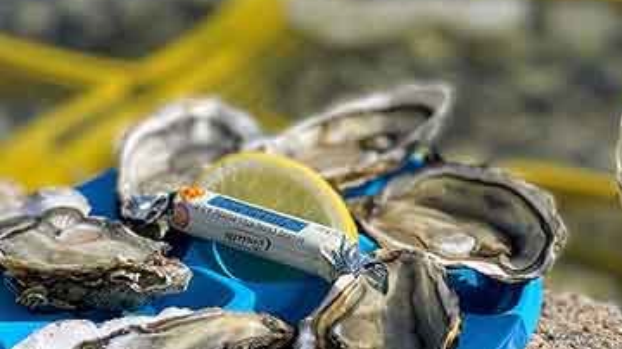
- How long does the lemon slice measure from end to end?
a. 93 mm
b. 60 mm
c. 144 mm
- b. 60 mm
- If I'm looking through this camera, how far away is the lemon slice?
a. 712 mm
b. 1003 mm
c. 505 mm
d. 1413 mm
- a. 712 mm
